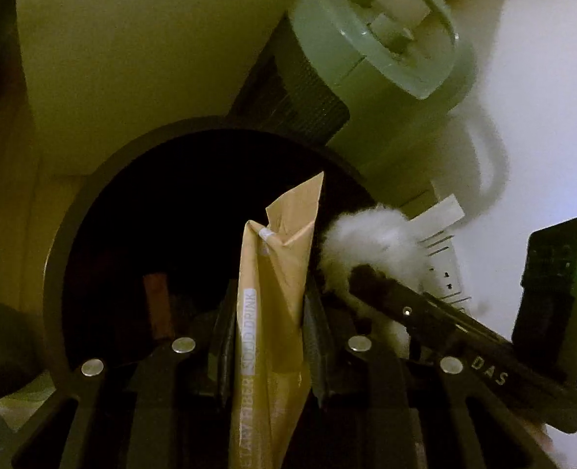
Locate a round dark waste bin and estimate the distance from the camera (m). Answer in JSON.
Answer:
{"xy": [83, 201], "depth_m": 0.133}

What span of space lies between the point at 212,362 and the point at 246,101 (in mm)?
350

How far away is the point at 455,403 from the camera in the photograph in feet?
0.183

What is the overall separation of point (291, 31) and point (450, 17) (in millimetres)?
147

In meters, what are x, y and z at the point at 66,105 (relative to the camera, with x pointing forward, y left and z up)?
(0.360, 0.362, 0.204)

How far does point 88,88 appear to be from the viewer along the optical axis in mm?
345

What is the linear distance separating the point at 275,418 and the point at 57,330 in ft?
0.344

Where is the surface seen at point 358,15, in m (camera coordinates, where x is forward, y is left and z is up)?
(0.208, -0.065, 0.188)

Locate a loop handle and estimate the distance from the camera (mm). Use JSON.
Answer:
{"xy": [440, 8], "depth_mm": 172}

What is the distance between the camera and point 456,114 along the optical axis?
362 mm

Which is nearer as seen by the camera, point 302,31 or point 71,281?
point 71,281

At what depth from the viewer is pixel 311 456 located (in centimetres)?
19.9

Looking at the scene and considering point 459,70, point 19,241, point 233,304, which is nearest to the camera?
point 233,304

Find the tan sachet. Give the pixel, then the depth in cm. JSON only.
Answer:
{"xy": [274, 309], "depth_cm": 10.5}

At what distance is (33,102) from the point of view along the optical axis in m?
0.324

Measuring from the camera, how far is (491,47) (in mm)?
288

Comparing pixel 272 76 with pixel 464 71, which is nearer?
pixel 464 71

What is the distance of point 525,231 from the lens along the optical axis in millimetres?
291

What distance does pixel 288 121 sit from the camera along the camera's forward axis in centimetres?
27.9

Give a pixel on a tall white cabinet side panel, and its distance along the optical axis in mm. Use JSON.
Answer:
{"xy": [142, 10], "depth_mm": 255}

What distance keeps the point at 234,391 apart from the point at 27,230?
0.671 m
